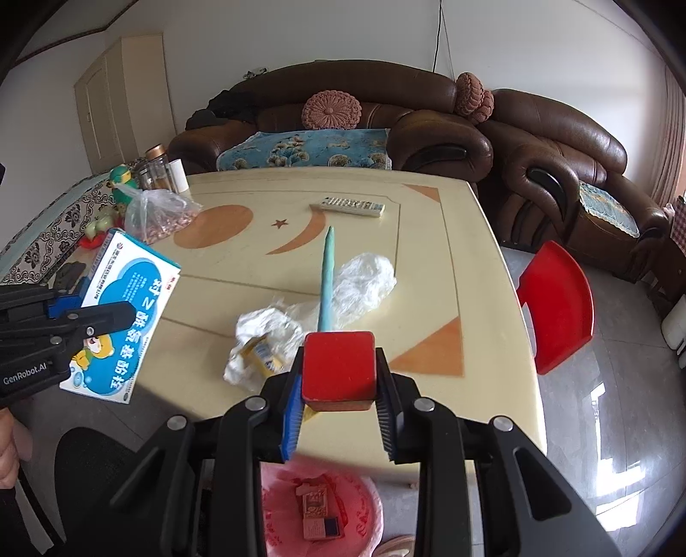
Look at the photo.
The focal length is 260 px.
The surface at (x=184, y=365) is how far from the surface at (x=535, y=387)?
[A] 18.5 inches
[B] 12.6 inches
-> A
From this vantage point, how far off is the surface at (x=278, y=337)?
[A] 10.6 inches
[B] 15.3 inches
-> A
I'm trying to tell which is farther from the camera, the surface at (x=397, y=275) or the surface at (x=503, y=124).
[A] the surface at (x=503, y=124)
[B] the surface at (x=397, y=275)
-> A
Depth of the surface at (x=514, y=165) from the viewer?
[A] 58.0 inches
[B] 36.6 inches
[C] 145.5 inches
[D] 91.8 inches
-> B
